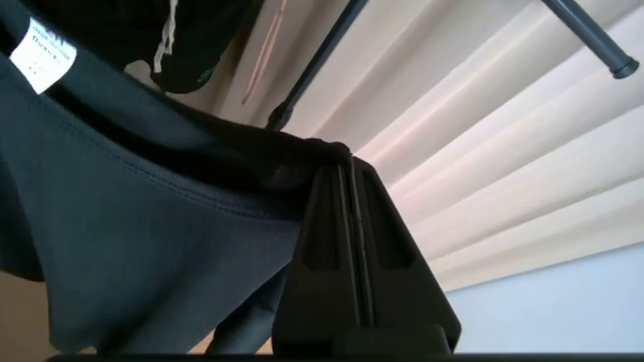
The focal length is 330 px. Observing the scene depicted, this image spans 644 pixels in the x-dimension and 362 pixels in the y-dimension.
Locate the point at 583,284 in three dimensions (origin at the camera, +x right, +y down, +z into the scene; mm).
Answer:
(784, 304, 958)

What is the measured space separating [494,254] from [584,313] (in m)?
0.28

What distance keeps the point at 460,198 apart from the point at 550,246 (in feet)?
1.14

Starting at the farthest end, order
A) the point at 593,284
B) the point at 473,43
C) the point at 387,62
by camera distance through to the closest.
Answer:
the point at 593,284 > the point at 387,62 > the point at 473,43

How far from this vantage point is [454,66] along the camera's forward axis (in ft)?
2.20

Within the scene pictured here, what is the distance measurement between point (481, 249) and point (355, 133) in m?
0.63

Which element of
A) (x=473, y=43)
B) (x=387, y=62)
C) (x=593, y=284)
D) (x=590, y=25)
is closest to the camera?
(x=590, y=25)

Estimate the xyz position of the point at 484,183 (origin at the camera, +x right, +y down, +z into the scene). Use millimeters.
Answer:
(460, 5, 903)

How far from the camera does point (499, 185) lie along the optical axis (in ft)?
2.93

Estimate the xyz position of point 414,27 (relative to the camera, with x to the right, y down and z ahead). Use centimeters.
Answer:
(20.5, -33.1, 69.9)

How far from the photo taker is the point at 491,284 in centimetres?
122.5

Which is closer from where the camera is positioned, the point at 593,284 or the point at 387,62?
the point at 387,62

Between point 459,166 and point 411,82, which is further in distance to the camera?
point 459,166

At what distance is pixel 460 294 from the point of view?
1322mm

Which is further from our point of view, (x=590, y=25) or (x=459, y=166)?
(x=459, y=166)

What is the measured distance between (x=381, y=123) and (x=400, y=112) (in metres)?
0.06

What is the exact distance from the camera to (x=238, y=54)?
77.6 centimetres

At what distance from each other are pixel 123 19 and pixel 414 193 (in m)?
0.84

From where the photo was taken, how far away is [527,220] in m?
0.96

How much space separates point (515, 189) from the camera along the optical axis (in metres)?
0.89

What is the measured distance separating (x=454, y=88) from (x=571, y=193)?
0.45m

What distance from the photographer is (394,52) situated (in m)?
0.75

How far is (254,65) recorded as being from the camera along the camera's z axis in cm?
81.9
